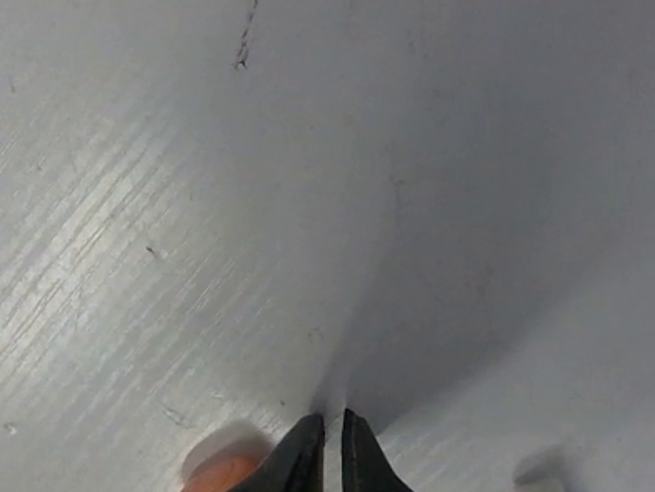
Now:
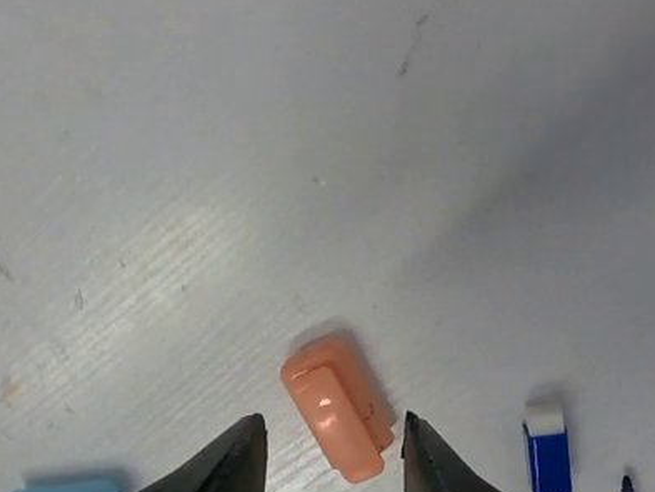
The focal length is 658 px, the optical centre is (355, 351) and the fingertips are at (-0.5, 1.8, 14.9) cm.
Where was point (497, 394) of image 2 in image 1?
[474, 478]
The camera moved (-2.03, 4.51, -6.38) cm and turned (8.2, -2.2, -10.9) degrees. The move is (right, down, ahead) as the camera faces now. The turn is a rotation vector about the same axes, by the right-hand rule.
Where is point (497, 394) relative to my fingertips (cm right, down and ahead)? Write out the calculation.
Same point in image 1: (474, 478)
Lens distortion: small
Corrected for the turn = (474, 478) rotated by (-8.2, 2.2, 10.9) degrees = (469, 604)
Disparity in y = 604 - 394 = 210 px
Pixels from centre = 604 - 351 = 253 px
Depth = (focal length * move down - pixels from centre * move ahead) / disparity = (658 * 4.51 - 253 * (-6.38)) / 210 = (2967.58 - (-1614.14)) / 210 = 4581.72 / 210 = 21.8 cm
Right of the camera = (x - centre x) * depth / focal length = (497 - 355) * 21.8 / 658 = 4.7 cm
Down from the camera = (y - centre y) * depth / focal length = (394 - 351) * 21.8 / 658 = 1.4 cm
Offset = (right, down, depth) - fingertips = (4.7, 1.4, 21.8) - (-0.5, 1.8, 14.9) = (5.2, -0.4, 6.9) cm
Between the fingers? no
